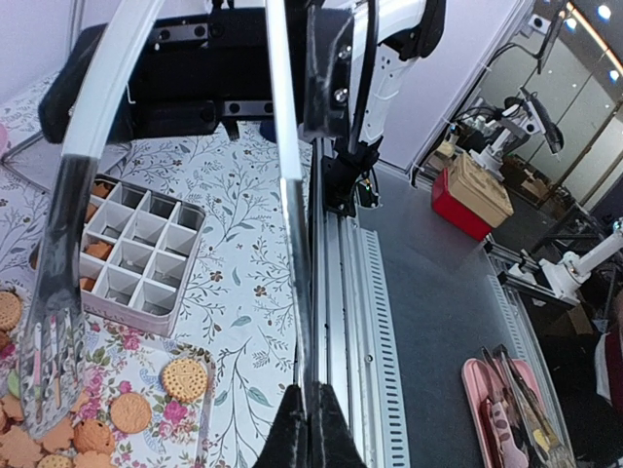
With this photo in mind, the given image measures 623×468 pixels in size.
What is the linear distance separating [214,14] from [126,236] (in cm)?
30.6

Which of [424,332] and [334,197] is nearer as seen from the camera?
[424,332]

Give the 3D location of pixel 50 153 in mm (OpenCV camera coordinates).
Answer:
(-442, -130, 439)

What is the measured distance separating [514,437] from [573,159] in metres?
4.728

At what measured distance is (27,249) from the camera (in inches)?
12.70

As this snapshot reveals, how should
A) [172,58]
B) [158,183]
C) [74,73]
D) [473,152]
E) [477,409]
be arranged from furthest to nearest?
[473,152] → [158,183] → [477,409] → [172,58] → [74,73]

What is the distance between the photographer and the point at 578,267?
0.780 metres

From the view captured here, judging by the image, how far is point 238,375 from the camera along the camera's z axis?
34.7cm

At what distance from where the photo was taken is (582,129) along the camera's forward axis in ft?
10.510

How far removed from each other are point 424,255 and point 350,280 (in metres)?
0.225

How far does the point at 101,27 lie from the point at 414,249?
0.649 metres

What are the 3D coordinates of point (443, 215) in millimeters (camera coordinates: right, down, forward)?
(355, -36, 828)

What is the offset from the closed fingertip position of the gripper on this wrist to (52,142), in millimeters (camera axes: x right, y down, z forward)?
(-92, -83, -2)

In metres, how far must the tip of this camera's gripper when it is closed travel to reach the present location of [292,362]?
0.315

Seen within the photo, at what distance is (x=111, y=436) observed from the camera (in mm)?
234

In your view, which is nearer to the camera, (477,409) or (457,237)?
(477,409)

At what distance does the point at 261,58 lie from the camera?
0.514 ft

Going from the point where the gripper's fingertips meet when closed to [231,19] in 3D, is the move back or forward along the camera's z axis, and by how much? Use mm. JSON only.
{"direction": "forward", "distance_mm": 43}

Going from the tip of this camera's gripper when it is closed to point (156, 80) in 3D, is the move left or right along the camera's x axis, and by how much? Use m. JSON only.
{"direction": "left", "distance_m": 0.084}

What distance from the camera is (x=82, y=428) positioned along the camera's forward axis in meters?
0.222

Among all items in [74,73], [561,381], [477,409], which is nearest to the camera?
[74,73]

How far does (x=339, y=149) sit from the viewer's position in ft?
2.141

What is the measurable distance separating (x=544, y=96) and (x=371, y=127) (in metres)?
4.066

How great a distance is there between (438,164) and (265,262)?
754 millimetres

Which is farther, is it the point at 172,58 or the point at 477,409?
the point at 477,409

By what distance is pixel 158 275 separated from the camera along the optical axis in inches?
14.28

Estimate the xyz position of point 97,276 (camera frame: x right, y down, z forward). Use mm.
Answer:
(-239, 53, 322)
